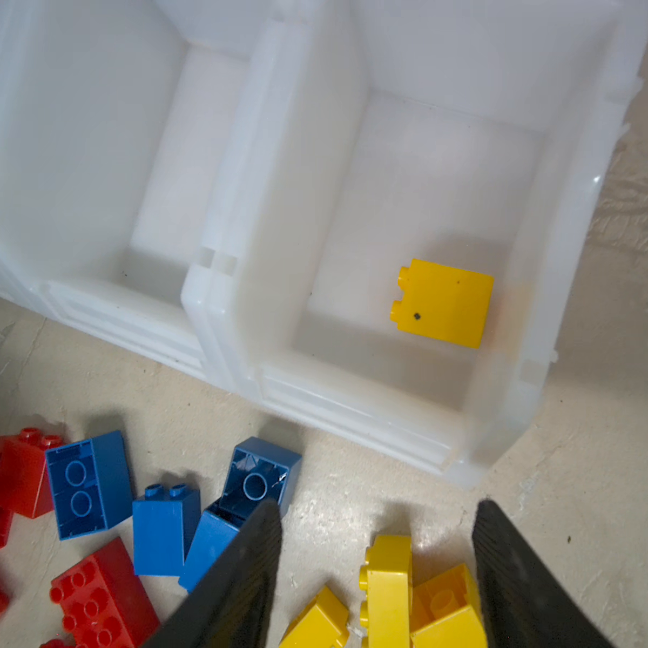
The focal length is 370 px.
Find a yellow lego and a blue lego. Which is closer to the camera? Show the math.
Yellow lego: at (443, 306), depth ≈ 16.6 cm
Blue lego: at (90, 482), depth ≈ 21.3 cm
Compare the depths: 16.6 < 21.3
Closer to the camera: yellow lego
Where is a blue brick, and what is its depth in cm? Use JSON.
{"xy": [166, 514], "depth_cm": 20.5}
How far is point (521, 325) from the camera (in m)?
0.125
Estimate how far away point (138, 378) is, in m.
0.228
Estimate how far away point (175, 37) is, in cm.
21.4
